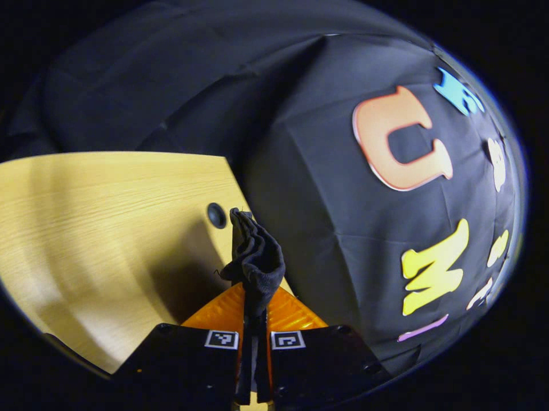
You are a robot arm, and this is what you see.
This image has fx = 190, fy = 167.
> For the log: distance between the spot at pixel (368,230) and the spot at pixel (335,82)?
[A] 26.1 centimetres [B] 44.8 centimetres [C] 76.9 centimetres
[B]
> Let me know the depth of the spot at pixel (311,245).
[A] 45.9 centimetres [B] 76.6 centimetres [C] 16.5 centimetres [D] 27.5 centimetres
[A]
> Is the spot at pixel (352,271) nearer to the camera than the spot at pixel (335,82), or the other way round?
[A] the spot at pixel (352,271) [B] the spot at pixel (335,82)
[B]
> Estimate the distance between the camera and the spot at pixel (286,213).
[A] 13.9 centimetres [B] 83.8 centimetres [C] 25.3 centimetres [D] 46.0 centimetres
[D]
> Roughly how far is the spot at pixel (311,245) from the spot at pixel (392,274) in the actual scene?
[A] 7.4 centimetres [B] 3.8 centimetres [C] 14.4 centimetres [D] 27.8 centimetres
[D]
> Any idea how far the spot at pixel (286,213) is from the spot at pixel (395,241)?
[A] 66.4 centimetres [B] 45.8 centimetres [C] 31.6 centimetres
[C]
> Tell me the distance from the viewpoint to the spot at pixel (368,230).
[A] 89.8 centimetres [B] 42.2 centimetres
[B]
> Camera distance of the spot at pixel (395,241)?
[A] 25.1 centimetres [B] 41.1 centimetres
[B]
